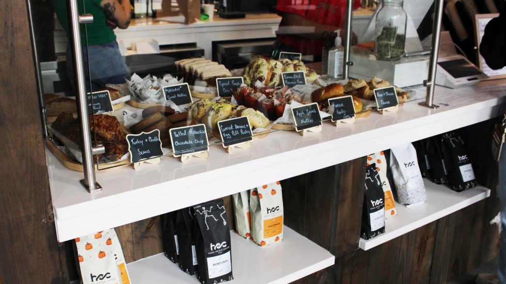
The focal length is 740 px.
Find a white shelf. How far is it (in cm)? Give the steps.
Location: (426, 211)
Edges: (358, 243), (482, 186)
Span in pixels = √((482 − 358)² + (243 − 186)²) = 136 px
Physical span ≈ 50.6 cm
Depth = focal length × physical span / span in pixels = 740 × 50.6 / 136 = 275.3 cm
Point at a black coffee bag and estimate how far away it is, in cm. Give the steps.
Location: (373, 205)
Edges: (372, 237), (374, 163)
Span in pixels = √((374 − 372)² + (237 − 163)²) = 74 px
Physical span ≈ 25.3 cm
Depth = focal length × physical span / span in pixels = 740 × 25.3 / 74 = 253.0 cm
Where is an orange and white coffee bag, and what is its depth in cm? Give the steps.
Location: (267, 214)
Edges: (266, 244), (267, 184)
Span in pixels = √((267 − 266)² + (244 − 184)²) = 60 px
Physical span ≈ 19.6 cm
Depth = focal length × physical span / span in pixels = 740 × 19.6 / 60 = 241.7 cm
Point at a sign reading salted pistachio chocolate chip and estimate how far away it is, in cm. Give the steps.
Location: (189, 139)
Edges: (170, 142), (207, 137)
Span in pixels = √((207 − 170)² + (142 − 137)²) = 37 px
Physical span ≈ 10.4 cm
Depth = focal length × physical span / span in pixels = 740 × 10.4 / 37 = 208.0 cm
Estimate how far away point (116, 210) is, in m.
1.929
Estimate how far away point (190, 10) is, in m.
2.974
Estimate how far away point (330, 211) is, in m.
2.400
